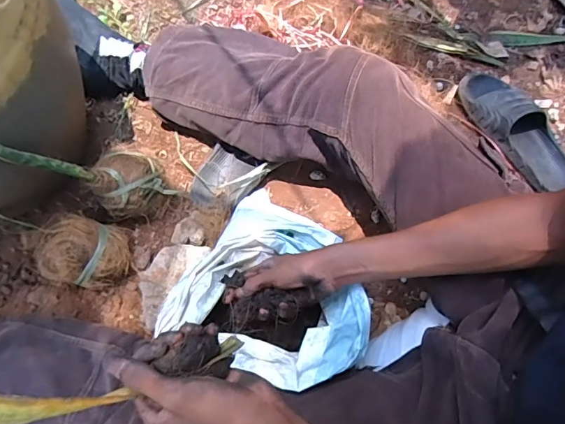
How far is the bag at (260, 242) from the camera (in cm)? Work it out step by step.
Endpoints: (200, 257), (359, 359)
True size ≈ 26.3 cm
Size in the image = sqrt((359 - 200)^2 + (359 - 257)^2) = 189 px
Focal length ≈ 420 px
Distance = focal length * true size / size in the image = 420 * 26.3 / 189 = 58.4 cm
